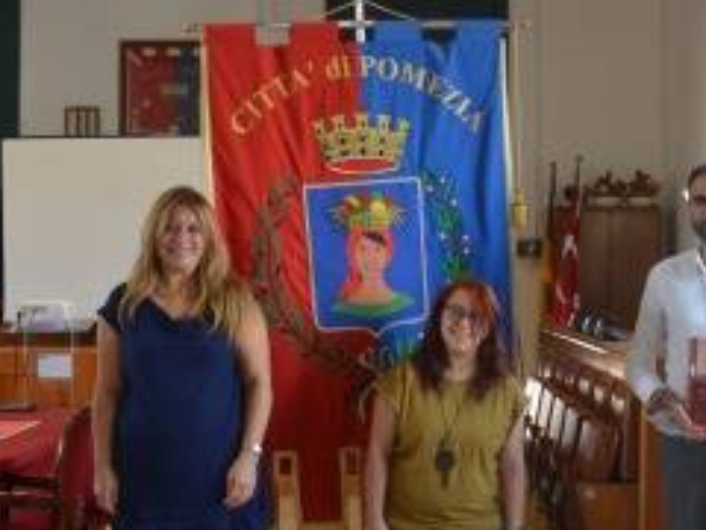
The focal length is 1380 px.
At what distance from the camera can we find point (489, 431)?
3.50 m

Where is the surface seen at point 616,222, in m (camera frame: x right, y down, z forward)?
(1.85, -0.30, 9.66)

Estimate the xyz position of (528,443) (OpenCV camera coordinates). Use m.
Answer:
(0.87, 0.88, 6.75)

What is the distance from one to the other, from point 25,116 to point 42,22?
0.72m

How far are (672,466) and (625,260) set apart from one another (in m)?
6.17

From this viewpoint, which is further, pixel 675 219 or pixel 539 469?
pixel 675 219

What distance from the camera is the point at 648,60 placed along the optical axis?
10.4m

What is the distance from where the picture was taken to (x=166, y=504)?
133 inches

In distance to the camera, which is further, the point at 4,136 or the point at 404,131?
the point at 4,136

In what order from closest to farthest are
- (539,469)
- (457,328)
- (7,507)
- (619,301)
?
(457,328) → (7,507) → (539,469) → (619,301)

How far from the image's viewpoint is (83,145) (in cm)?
1004

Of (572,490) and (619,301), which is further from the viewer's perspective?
(619,301)

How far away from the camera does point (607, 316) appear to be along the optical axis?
9.17 metres

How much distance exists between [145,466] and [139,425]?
10 centimetres

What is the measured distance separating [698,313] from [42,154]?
7.22 metres

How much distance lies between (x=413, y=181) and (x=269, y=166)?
410mm

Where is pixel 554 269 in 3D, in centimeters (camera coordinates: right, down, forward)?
(144, 3, 981)

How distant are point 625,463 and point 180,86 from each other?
6517 mm

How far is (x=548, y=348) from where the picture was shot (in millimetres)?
7854

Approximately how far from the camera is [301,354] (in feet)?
12.8

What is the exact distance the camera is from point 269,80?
13.1ft

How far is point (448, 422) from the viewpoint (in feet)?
11.4

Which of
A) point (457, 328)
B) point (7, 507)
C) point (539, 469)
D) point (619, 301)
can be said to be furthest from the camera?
point (619, 301)
